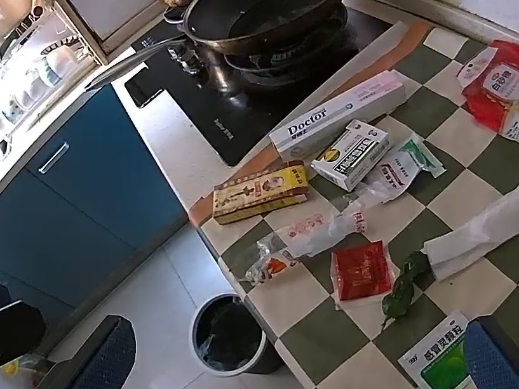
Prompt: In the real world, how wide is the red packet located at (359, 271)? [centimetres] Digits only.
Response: 7.5

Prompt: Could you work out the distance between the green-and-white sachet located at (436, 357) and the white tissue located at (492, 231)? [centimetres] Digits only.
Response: 15.5

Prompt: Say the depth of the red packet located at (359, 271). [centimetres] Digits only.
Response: 45.8

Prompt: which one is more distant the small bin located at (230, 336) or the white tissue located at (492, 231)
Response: small bin

